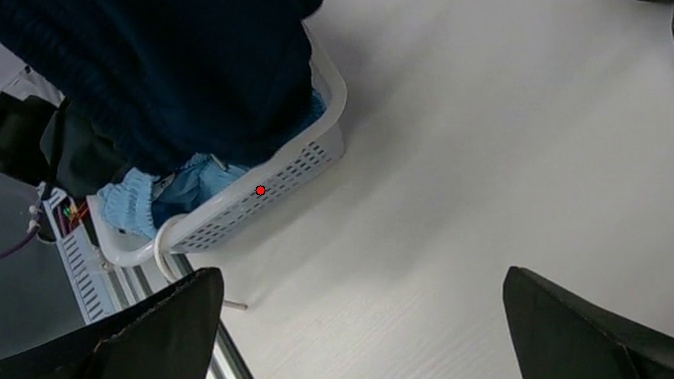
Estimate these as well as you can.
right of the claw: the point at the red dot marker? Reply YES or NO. NO.
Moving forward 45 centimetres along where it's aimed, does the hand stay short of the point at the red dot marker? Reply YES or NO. NO.
